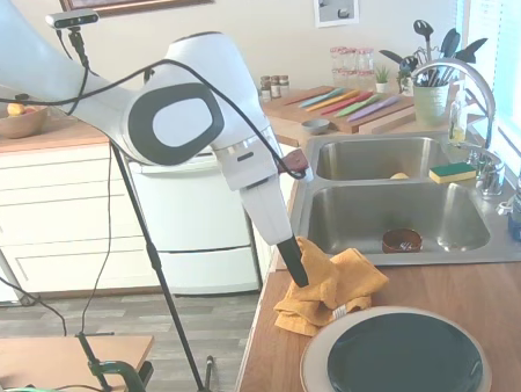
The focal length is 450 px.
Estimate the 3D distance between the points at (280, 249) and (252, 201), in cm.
9.7
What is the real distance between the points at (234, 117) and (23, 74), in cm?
23.9
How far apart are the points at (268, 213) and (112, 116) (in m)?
0.249
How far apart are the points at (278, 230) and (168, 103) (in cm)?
19.1
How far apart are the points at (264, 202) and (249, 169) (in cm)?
4.3
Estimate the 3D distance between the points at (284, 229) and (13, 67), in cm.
34.5
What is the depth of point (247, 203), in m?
0.549
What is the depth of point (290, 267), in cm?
63.9
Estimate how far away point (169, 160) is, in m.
0.527
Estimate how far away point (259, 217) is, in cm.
55.3
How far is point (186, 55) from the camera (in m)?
0.519
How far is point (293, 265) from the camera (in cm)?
63.8
